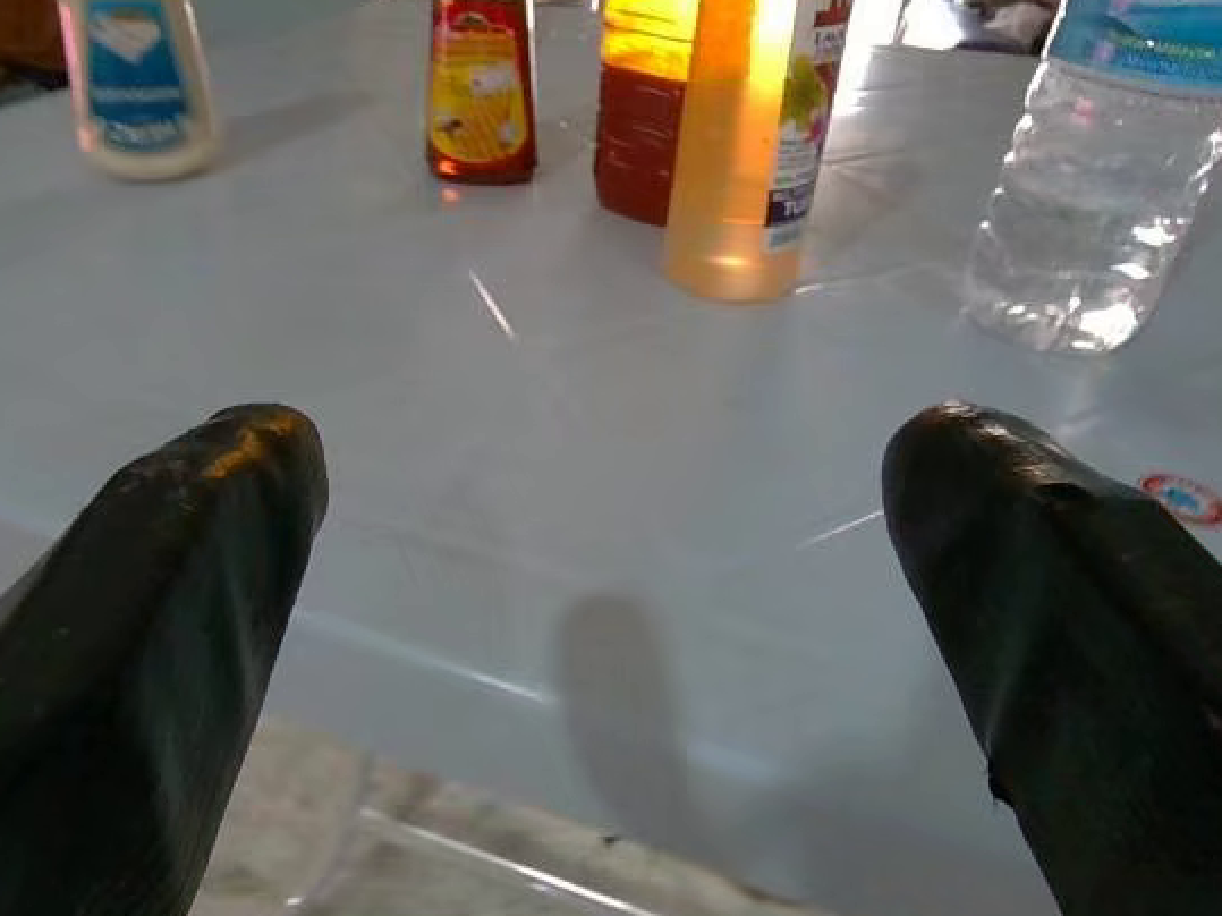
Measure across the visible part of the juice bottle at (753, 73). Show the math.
Physical size ≈ 4.9 cm
Endpoints: (691, 64), (835, 86)
Size in the image = √((835 - 691)² + (86 - 64)²) = 146 px
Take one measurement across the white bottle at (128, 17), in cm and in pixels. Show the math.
Physical size ≈ 5.3 cm
Endpoints: (65, 27), (191, 8)
Size in the image = √((191 - 65)² + (27 - 8)²) = 127 px
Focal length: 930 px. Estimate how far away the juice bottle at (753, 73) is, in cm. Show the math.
Depth = focal length · physical size / size in the image = 930 · 4.9 / 146 = 31.2 cm
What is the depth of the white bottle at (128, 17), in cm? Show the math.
Depth = focal length · physical size / size in the image = 930 · 5.3 / 127 = 38.8 cm
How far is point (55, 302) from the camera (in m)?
0.340
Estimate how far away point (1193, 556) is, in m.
0.067
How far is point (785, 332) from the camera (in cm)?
34.4
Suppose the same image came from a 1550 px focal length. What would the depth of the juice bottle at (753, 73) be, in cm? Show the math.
Depth = focal length · physical size / size in the image = 1550 · 4.9 / 146 = 52.0 cm
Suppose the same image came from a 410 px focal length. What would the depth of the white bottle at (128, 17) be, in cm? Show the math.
Depth = focal length · physical size / size in the image = 410 · 5.3 / 127 = 17.1 cm
